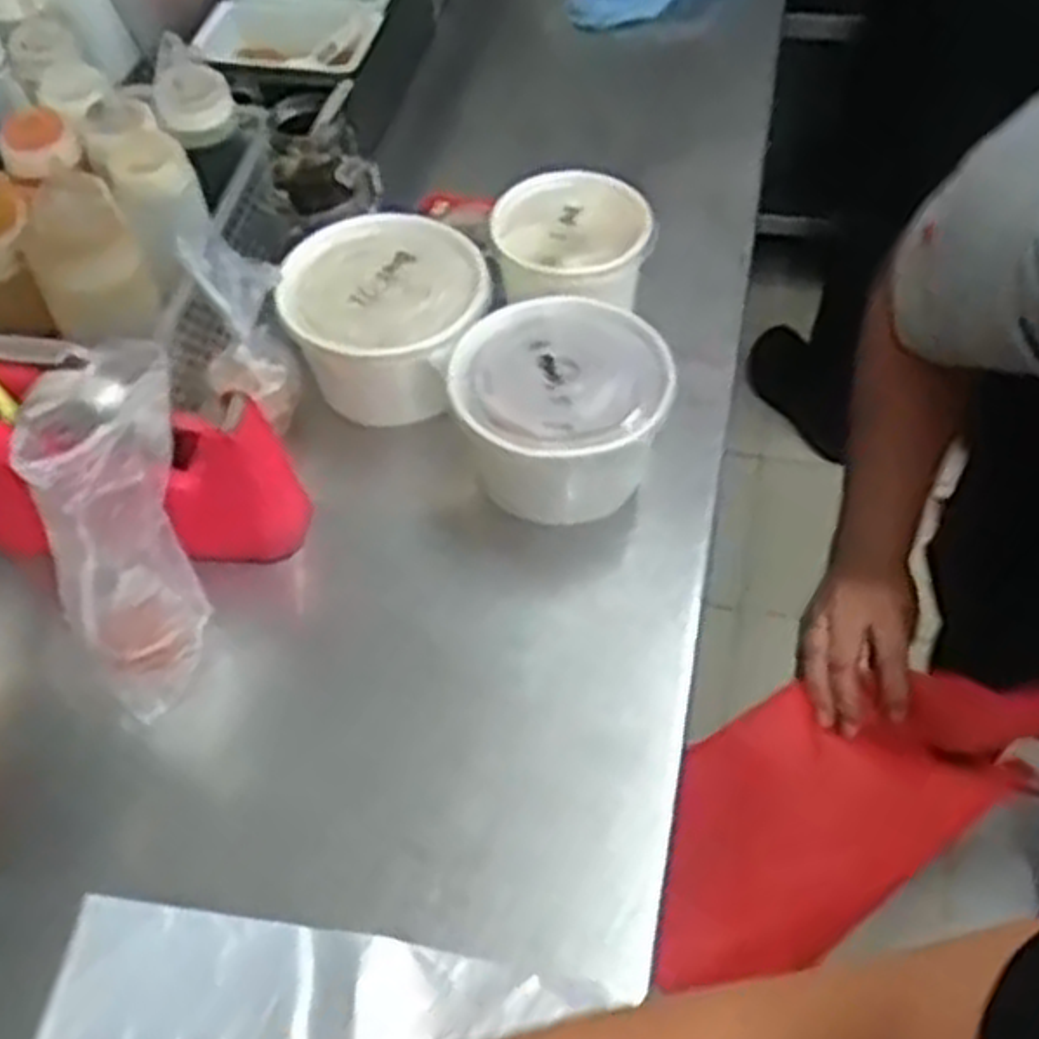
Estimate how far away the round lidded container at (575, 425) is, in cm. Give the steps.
Opposite edges: (445, 385), (677, 385)
True size ~ 14.4 cm
Apparent size = 677 - 445 = 232 px
Focal length ~ 1200 px
Depth = focal length * true size / apparent size = 1200 * 14.4 / 232 = 74.5 cm
